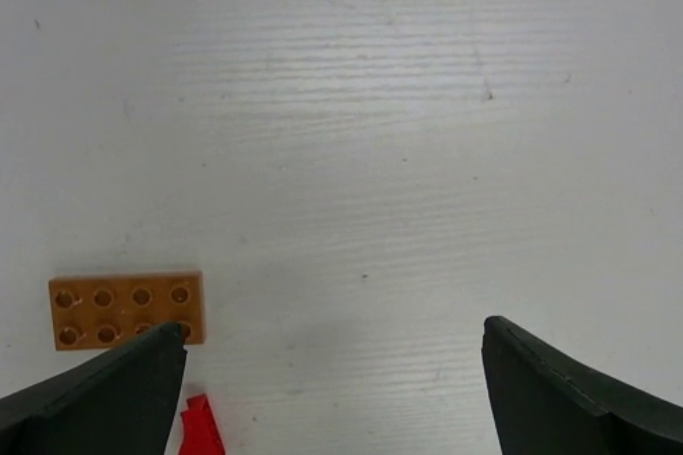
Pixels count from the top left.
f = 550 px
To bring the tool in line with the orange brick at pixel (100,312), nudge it left.
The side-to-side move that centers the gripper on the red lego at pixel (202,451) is sixty-two millimetres to the left.
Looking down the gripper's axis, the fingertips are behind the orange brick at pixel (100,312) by fifty-three millimetres.
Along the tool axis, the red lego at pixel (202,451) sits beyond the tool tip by eleven millimetres.
